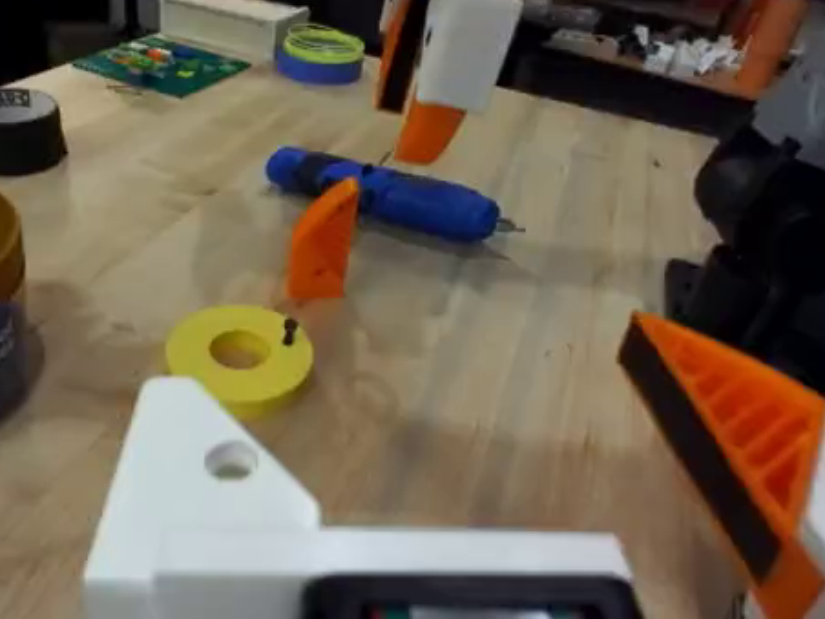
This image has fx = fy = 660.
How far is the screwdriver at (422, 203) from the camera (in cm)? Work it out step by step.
Real size ≈ 23.3 cm
Opposite edges: (269, 161), (521, 231)
Apparent size = √((521 − 269)² + (231 − 161)²) = 262 px
Distance from the camera = focal length × real size / apparent size = 660 × 23.3 / 262 = 58.7 cm
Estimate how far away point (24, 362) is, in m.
0.368
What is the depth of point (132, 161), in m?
0.621
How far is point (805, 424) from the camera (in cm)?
16.2
